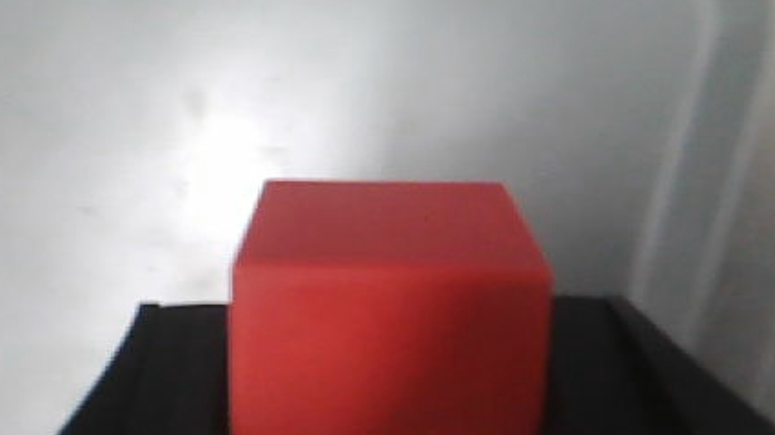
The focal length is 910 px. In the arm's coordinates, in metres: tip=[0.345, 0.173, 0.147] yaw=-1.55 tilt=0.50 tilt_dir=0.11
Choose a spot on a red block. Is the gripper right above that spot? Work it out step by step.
Red block: pixel (391, 303)
Spot straight below the gripper: (376, 346)
Gap right in the image: about 0.002 m
Gap up in the image: about 0.007 m
Image right, in the arm's axes = (cos(yaw), sin(yaw)) = (cos(-1.55), sin(-1.55)) = (0.021, -1.000)
Image up, in the arm's axes = (-sin(yaw), cos(yaw)) = (1.000, 0.021)
Move = gap right * image right + gap up * image up = 0.002 * (0.021, -1.000) + 0.007 * (1.000, 0.021) = (0.007, -0.002) m
Target = tip + move = (0.345, 0.173) + (0.007, -0.002) = (0.352, 0.171) m
Distance to move = sqrt(0.007^2 + (-0.002)^2) = 0.007 m
Lined up (within 0.02 m)? 0.007 < 0.02, so yes
